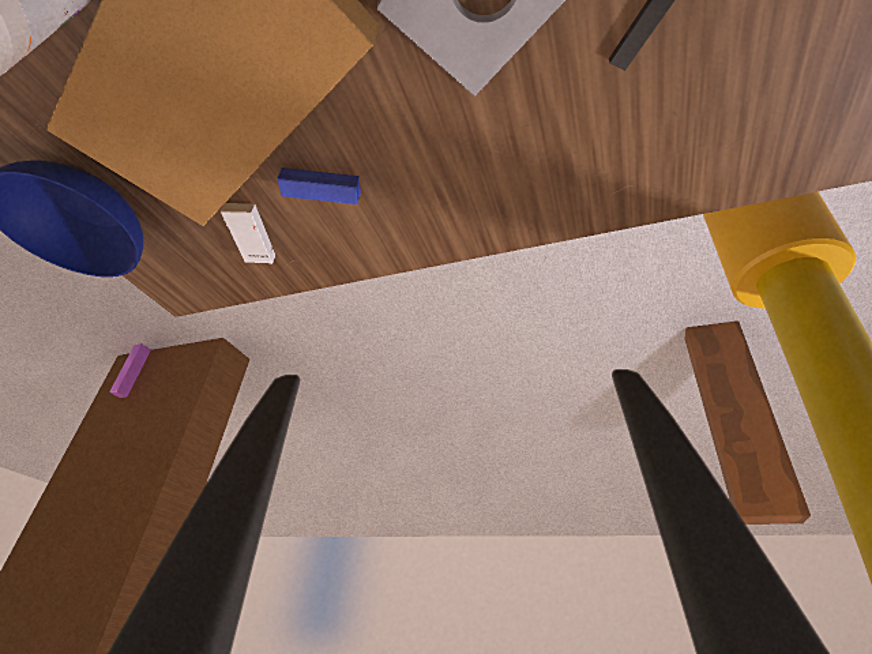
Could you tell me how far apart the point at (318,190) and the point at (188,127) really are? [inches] 3.7
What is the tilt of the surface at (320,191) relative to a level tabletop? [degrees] 2
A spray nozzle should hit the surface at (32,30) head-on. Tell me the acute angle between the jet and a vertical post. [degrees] 90
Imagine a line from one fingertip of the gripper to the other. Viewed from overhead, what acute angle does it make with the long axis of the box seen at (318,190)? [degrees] 7
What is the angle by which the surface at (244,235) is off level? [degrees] 0
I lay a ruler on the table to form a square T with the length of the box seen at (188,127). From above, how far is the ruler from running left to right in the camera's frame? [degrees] 44
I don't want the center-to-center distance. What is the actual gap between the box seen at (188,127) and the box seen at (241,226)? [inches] 0.2
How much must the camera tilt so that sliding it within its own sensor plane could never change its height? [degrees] 55
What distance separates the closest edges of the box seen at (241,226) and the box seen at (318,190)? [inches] 1.5
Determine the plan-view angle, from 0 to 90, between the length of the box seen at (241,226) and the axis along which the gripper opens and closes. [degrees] 88
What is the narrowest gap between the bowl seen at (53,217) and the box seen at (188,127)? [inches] 1.0
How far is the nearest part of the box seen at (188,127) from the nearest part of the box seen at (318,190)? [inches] 0.7
